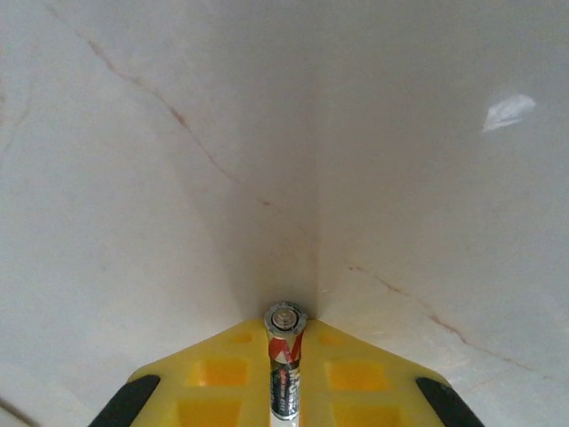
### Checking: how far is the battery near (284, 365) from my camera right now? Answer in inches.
approximately 3.4 inches

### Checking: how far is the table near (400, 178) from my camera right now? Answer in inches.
approximately 2.4 inches

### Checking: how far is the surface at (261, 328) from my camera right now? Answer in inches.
approximately 3.3 inches

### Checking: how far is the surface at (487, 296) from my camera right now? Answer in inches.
approximately 2.9 inches

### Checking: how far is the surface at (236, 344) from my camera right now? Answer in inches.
approximately 3.0 inches

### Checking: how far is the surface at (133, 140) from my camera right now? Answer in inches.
approximately 2.6 inches

